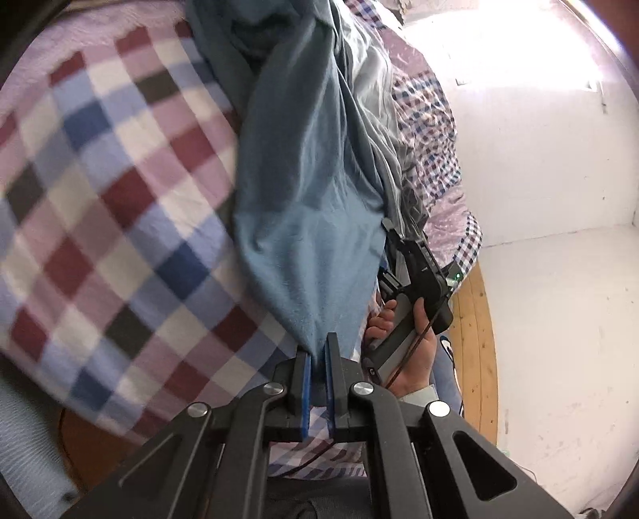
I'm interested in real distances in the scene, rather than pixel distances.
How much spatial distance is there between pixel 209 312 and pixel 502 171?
5.593ft

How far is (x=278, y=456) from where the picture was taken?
0.20 m

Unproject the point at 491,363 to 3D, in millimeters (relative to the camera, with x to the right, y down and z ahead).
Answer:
(917, 447, 972)

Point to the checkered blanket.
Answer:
(100, 208)

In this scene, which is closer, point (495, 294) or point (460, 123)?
point (460, 123)

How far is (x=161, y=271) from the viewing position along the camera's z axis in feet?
0.38

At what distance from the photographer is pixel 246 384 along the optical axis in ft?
0.53

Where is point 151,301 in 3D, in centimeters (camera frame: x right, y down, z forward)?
(-9.0, 1.4, 11.3)

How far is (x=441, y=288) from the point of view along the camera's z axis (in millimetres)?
297

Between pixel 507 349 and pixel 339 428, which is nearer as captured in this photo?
pixel 339 428

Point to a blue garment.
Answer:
(312, 192)

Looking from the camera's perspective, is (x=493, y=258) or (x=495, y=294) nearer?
(x=495, y=294)

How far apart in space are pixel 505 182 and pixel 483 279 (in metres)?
0.67

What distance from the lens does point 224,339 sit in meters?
0.15

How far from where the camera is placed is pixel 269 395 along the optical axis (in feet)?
0.25

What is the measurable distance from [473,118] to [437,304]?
52.64 inches

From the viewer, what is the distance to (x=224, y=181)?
138mm

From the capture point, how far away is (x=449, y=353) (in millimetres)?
927

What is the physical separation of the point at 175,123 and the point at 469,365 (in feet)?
4.56
